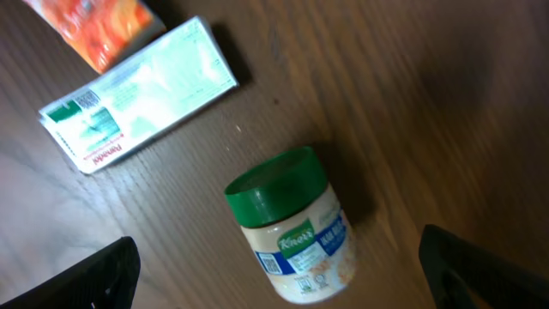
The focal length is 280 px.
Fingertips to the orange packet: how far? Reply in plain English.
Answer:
Something like 171 mm.
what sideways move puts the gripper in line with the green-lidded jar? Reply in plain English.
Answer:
Roughly 11 mm right for the green-lidded jar.
